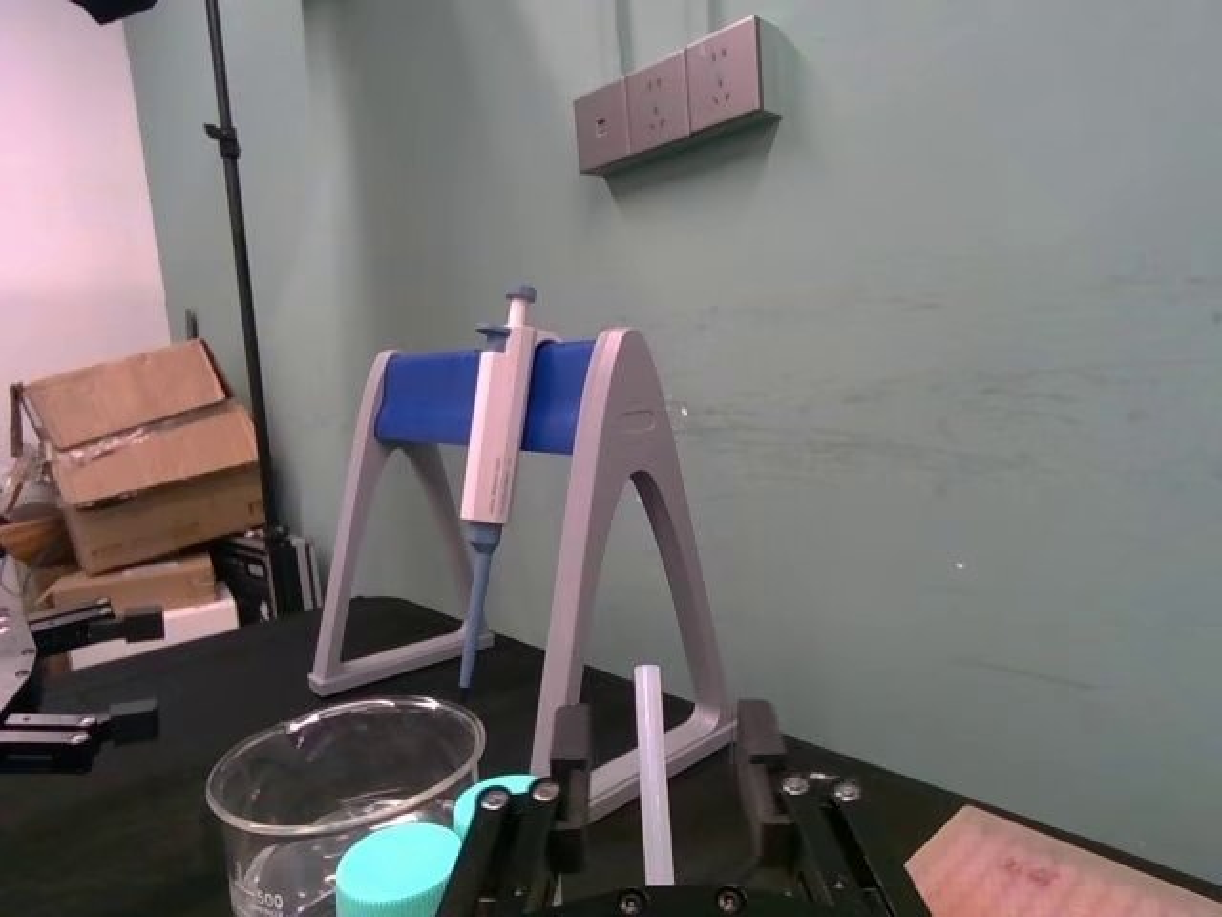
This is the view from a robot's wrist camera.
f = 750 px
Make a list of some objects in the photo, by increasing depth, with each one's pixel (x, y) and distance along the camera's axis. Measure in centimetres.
- turquoise bottle cap: [401, 870], 19.8 cm
- glass beaker: [291, 797], 28.9 cm
- pink suture skin pad: [978, 864], 29.0 cm
- blue gray pipette stand: [600, 404], 41.1 cm
- white pipette: [501, 398], 45.0 cm
- wall power socket: [732, 73], 73.6 cm
- wall power socket: [657, 92], 80.8 cm
- wall power socket: [600, 115], 87.4 cm
- black light stand: [285, 597], 122.9 cm
- cardboard box: [186, 581], 164.4 cm
- cardboard box: [151, 455], 164.5 cm

